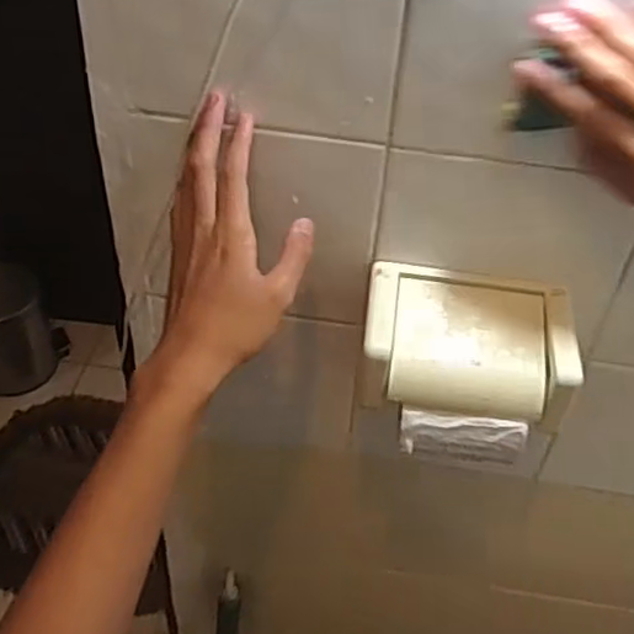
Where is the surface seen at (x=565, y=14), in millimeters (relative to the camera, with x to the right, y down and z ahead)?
(154, -188, 427)

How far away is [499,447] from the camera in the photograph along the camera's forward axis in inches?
23.00

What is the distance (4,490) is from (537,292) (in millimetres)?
1700

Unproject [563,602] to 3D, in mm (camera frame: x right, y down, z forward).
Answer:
(469, 523, 1471)

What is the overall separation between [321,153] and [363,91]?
0.421 ft

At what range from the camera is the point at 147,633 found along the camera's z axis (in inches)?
70.87

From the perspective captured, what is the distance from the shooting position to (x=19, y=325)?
2035 millimetres

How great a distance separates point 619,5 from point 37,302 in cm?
185.2

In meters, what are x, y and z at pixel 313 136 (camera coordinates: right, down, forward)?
(-0.002, -0.137, 0.536)

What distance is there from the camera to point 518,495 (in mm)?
1480

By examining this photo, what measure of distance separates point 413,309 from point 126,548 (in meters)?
0.264

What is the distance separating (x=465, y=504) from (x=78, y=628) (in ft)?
3.864

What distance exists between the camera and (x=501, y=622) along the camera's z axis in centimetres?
152.6

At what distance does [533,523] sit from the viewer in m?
1.480

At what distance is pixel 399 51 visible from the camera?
47.0 cm

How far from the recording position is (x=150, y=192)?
595mm

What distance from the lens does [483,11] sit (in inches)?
17.63

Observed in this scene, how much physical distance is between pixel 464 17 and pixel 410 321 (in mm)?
235
